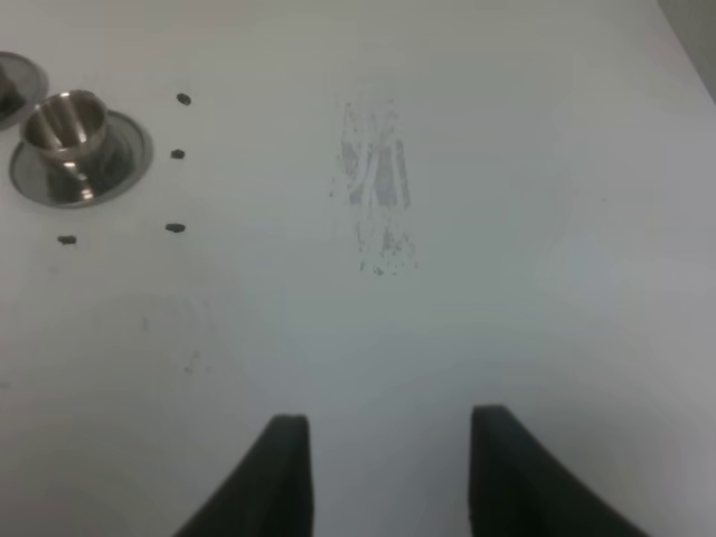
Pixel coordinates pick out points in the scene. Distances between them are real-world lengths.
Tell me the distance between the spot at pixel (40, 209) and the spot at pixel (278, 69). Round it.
21 centimetres
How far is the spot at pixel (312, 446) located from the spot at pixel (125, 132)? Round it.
28 centimetres
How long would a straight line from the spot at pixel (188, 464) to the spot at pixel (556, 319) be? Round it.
24 centimetres
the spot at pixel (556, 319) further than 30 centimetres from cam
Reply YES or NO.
YES
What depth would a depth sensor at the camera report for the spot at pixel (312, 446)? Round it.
38 centimetres
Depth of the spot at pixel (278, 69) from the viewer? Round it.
56 centimetres
